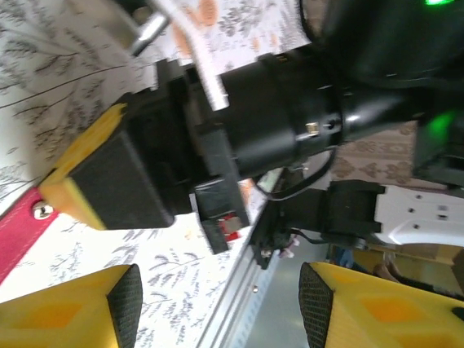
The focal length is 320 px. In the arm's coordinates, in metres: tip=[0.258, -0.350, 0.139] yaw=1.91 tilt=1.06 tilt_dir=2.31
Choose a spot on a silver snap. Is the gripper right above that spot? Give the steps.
Silver snap: pixel (42, 209)
Going straight down, the gripper lands at: (9, 219)
Offset right in the image ≈ 0.016 m
Offset up in the image ≈ 0.002 m
Image right, in the arm's axes = (cos(yaw), sin(yaw)) = (cos(1.91), sin(1.91)) = (-0.333, 0.943)
Image up, in the arm's axes = (-sin(yaw), cos(yaw)) = (-0.943, -0.333)
Move = offset right * image right + offset up * image up = 0.016 * (-0.333, 0.943) + 0.002 * (-0.943, -0.333) = (-0.007, 0.014) m
New position = tip + move = (0.258, -0.350) + (-0.007, 0.014) = (0.251, -0.336) m
Distance to move = sqrt((-0.007)^2 + 0.014^2) = 0.016 m
Lined up (within 0.02 m)? 0.016 < 0.02, so yes
